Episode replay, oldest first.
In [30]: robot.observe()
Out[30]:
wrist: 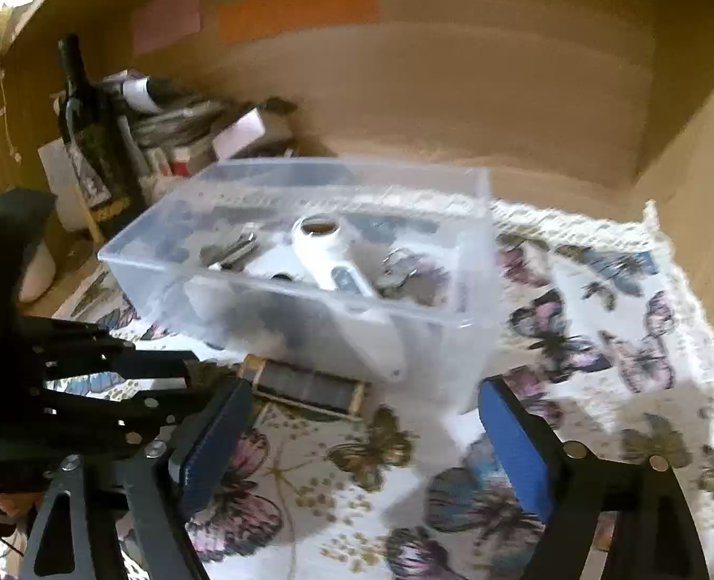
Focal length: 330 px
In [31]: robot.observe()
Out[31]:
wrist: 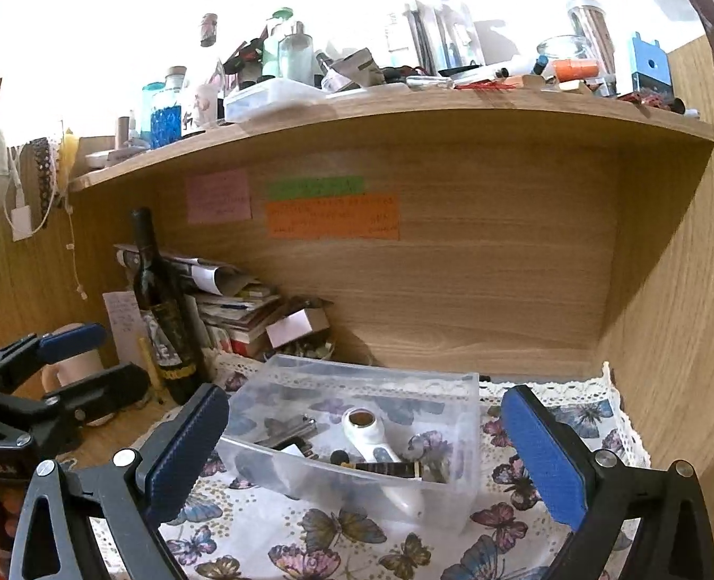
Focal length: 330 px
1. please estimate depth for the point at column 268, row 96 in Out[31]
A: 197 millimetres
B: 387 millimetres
A
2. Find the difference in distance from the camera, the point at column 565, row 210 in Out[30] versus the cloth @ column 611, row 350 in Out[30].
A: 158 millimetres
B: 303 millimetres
A
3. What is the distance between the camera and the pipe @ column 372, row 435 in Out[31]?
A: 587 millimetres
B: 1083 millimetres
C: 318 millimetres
C
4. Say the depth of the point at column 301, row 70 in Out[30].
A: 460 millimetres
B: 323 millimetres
B
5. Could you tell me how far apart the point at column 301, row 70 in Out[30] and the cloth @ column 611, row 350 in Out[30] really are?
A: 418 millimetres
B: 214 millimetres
A
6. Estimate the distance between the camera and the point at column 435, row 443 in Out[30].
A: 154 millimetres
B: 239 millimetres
A
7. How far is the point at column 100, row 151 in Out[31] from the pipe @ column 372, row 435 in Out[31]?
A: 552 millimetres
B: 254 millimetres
A
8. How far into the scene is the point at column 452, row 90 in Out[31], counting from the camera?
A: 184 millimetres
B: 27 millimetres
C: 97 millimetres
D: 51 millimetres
A
